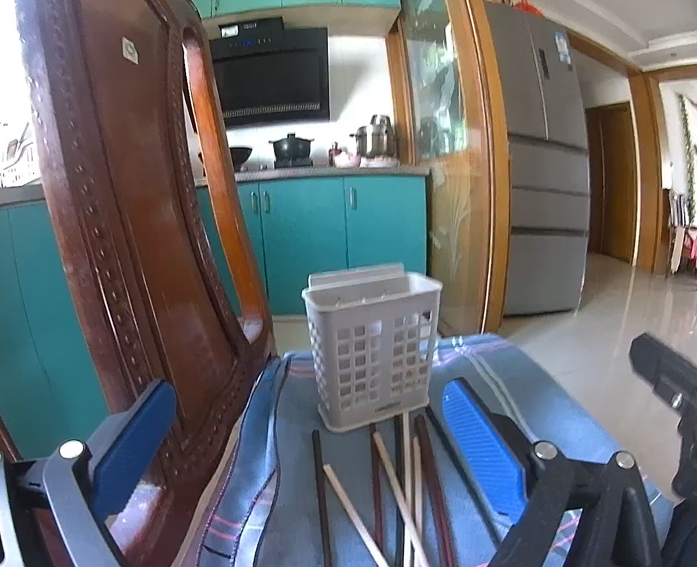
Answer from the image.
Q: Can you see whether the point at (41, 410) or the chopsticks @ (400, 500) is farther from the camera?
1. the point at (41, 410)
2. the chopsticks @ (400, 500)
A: 1
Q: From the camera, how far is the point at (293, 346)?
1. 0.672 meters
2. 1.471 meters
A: 2
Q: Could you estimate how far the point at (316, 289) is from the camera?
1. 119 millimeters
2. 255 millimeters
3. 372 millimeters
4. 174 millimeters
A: 3
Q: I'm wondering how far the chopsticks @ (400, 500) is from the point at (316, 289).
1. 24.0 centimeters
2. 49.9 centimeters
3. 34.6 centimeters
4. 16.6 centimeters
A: 1
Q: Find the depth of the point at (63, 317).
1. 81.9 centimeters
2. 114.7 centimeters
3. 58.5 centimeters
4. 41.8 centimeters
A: 3
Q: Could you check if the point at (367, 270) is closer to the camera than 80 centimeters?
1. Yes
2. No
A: 1
